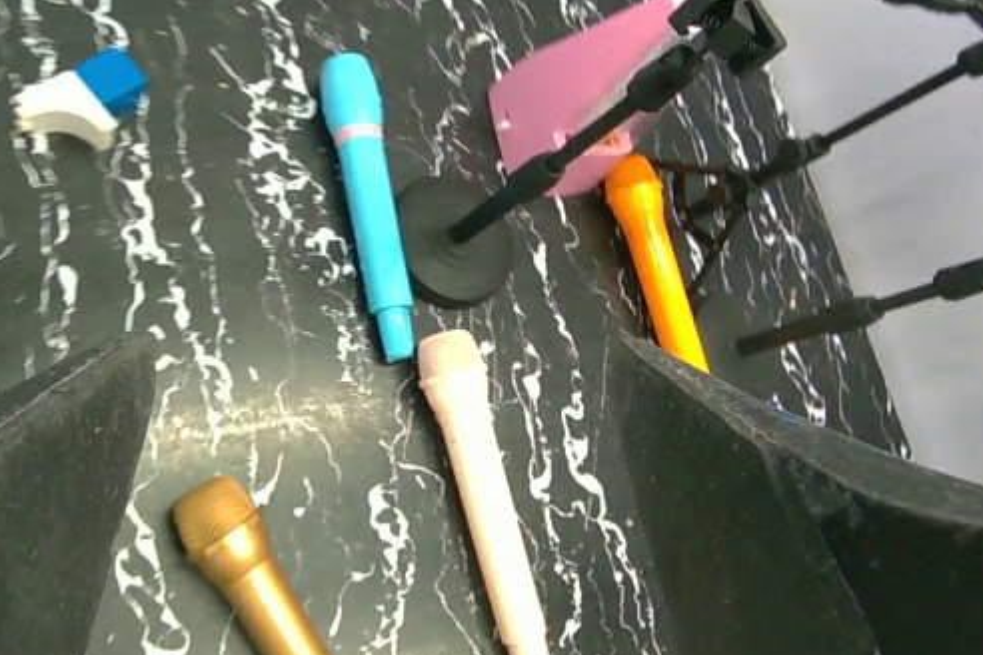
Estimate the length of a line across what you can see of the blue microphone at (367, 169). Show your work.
Real size ≈ 23.4 cm
Opposite edges: (340, 54), (411, 355)
Size in pixels = √((411 - 340)² + (355 - 54)²) = 309 px
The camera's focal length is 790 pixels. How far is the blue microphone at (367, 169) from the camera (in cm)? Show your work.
Depth = focal length × real size / size in pixels = 790 × 23.4 / 309 = 59.8 cm
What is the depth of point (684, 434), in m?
0.113
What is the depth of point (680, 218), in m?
0.736
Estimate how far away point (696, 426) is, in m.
0.109
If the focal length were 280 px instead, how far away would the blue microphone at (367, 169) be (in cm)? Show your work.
Depth = focal length × real size / size in pixels = 280 × 23.4 / 309 = 21.2 cm
